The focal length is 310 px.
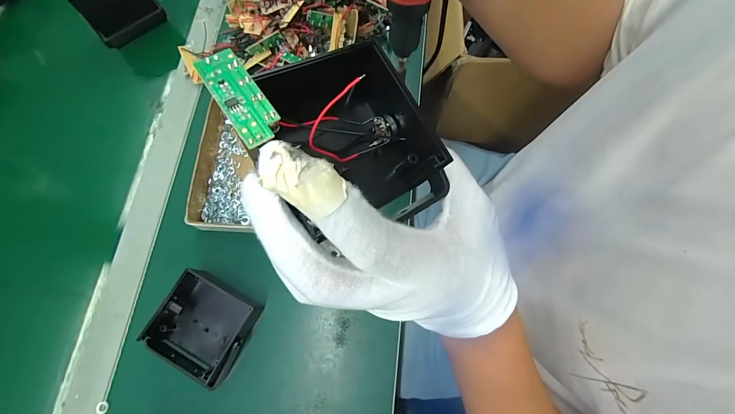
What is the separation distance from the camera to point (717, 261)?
0.145 meters

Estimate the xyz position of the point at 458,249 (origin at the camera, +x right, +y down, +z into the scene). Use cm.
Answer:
(4.4, 2.1, 14.9)

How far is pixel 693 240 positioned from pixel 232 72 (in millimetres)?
235

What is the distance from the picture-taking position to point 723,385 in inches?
5.32

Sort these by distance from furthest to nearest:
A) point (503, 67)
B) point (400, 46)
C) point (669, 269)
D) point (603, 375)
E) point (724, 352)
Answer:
1. point (503, 67)
2. point (400, 46)
3. point (603, 375)
4. point (669, 269)
5. point (724, 352)

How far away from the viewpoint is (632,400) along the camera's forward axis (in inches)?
7.11

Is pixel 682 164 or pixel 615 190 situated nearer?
pixel 682 164

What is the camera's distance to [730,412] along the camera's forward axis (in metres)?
0.133

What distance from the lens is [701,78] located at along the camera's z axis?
185 mm

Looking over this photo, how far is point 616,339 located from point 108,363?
460 millimetres

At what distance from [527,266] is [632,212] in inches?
4.12

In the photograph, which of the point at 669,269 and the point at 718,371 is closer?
the point at 718,371

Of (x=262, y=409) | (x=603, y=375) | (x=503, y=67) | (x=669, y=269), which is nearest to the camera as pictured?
(x=669, y=269)

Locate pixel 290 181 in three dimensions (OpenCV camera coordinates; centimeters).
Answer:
(-2.6, -0.8, 10.2)

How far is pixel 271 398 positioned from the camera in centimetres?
32.7

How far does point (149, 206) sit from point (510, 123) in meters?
0.544

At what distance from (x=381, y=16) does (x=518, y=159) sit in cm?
26.5

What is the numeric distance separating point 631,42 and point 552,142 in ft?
0.374

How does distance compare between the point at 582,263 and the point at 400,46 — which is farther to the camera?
the point at 400,46

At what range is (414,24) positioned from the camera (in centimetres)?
24.7

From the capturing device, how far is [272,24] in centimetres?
38.9

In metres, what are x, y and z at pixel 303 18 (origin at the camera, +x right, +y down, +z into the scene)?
(-0.081, -0.239, 0.394)

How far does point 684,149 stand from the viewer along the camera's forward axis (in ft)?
0.599
